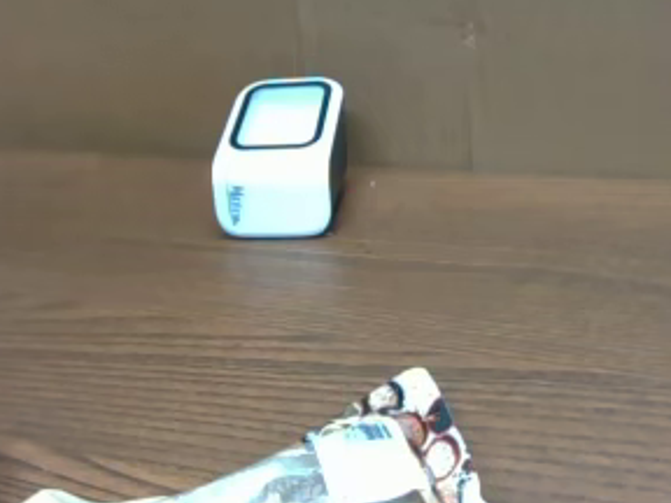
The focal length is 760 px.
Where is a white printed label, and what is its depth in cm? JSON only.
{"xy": [369, 462], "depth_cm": 30.9}
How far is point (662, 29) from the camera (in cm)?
54.7
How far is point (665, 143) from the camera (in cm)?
58.2
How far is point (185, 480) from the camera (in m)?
0.352
